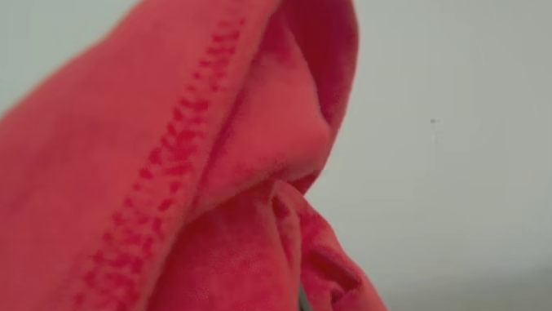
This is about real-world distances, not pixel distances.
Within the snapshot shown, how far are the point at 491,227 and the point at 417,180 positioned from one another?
16.6 cm

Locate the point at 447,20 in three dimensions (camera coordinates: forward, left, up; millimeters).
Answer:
(504, -200, 155)

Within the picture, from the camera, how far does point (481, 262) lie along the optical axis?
0.616m

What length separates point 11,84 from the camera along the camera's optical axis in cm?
38.7

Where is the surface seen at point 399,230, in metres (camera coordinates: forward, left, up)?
(0.556, -0.174, -0.106)

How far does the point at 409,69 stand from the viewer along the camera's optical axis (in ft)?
1.654

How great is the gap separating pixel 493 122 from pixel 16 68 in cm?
56.9

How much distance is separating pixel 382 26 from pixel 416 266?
334 mm

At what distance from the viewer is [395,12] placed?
483mm

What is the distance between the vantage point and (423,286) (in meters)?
0.589

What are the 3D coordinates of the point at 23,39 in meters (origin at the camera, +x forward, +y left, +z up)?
(0.383, 0.237, 0.108)

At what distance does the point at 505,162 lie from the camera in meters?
0.581

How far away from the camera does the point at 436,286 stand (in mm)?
597

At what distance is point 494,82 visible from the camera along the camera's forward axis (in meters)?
0.543

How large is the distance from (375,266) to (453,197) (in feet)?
0.484

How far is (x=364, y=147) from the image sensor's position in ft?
1.672
